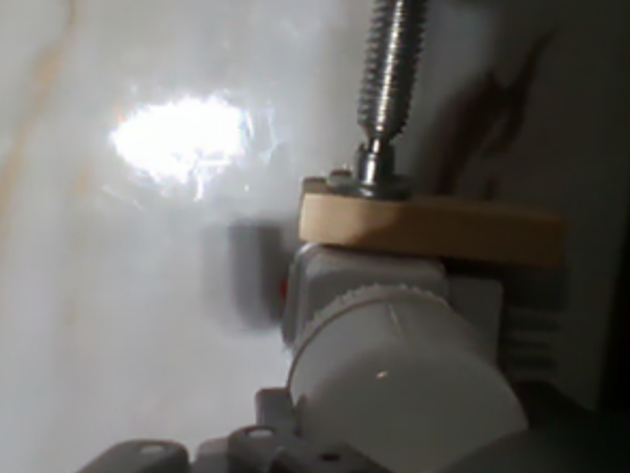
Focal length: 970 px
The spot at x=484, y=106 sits 12.0 inches from the camera.
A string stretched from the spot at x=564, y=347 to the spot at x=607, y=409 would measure 0.9 inches.
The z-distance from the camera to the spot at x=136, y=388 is 12.4 inches.
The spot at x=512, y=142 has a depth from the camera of 12.1 inches.
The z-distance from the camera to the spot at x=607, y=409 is 12.5 inches.
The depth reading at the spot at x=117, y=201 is 12.0 inches.
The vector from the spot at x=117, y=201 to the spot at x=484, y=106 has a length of 4.7 inches.
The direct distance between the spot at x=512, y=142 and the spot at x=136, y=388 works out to 5.6 inches.
